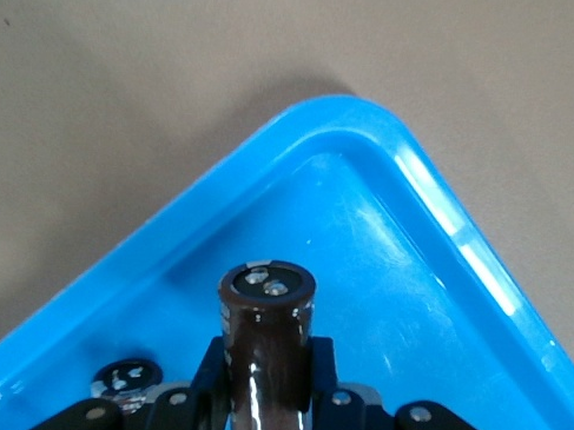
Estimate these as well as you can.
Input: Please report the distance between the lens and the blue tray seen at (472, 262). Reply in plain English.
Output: Depth: 0.182 m.
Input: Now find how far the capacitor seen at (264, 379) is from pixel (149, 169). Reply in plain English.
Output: Best guess: 0.106 m.
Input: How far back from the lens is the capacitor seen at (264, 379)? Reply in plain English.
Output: About 0.138 m from the camera.
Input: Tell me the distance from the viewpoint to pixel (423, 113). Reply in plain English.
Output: Pixel (423, 113) sits about 0.198 m away.
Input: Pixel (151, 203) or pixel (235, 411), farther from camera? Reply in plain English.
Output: Pixel (151, 203), I'd say.
